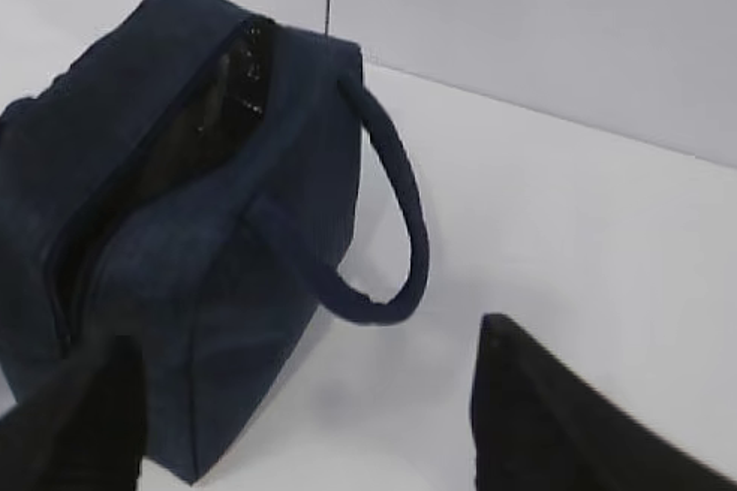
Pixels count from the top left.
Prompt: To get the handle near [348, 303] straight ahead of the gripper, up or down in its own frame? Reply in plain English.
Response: For pointing at the handle near [348, 303], the required vertical shift in the gripper's own frame is down.

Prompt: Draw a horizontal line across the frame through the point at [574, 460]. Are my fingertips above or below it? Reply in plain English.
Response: The fingertips appear above the point at [574, 460] in the frame.

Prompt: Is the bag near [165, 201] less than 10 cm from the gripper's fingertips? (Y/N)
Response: N.

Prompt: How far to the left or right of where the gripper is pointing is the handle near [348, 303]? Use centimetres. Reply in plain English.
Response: I need to move sideways to line up with the handle near [348, 303], and the move is 2.2 cm right.

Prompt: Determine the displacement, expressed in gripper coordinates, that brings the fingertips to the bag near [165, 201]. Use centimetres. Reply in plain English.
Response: In the gripper's own frame, the offset from the fingertips to the bag near [165, 201] is 5.7 cm left, 5.4 cm down and 19.3 cm forward.

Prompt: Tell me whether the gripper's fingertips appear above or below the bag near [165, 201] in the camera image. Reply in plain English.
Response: In the camera image, the gripper's fingertips are below the bag near [165, 201].

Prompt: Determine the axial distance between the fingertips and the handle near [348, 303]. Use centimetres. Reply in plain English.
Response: Moving straight along its axis, the tool tip reaches the level of the handle near [348, 303] after 17.8 cm.

